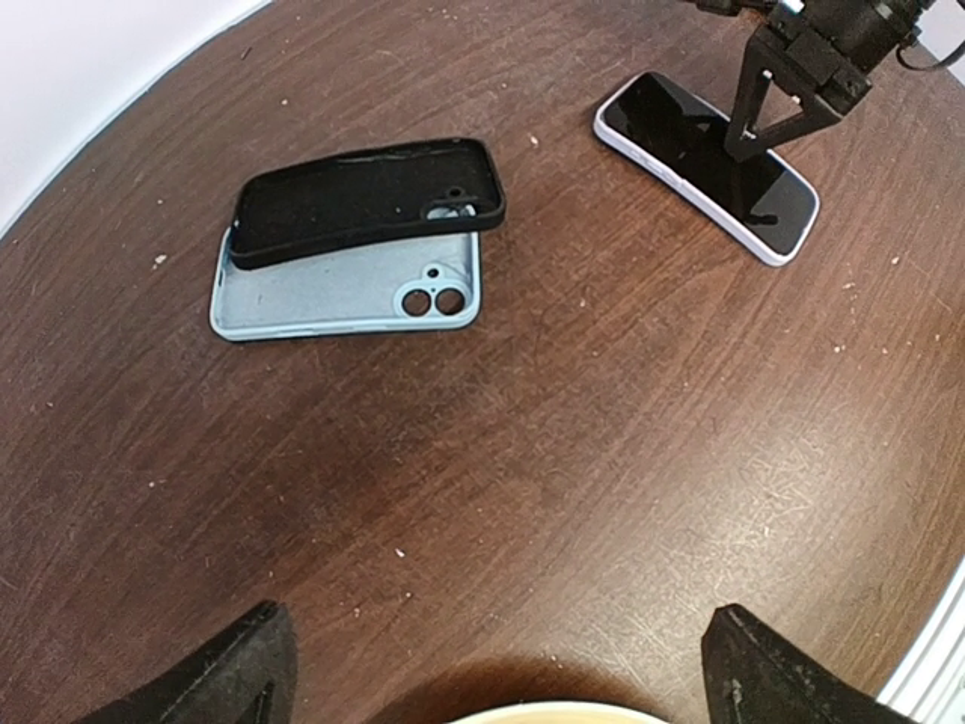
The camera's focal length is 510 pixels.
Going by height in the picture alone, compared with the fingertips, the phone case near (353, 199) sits higher.
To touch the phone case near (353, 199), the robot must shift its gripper 3.2 inches to the left, 2.7 inches up and 8.5 inches forward.
